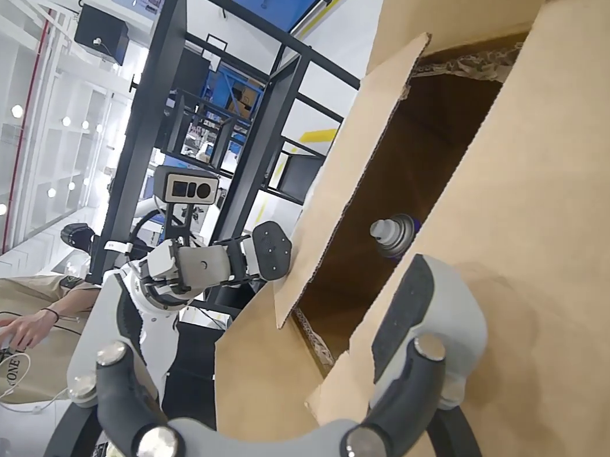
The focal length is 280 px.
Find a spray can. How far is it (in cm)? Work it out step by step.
Position in the image: (393, 232)
Edges: (379, 251), (404, 214)
Size in pixels = √((404 − 379)² + (251 − 214)²) = 45 px
Actual size ≈ 4.0 cm
Depth = focal length × actual size / size in pixels = 280 × 4.0 / 45 = 24.9 cm
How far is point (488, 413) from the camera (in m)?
0.100
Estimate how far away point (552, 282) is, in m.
0.094
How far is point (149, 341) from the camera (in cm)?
38.5
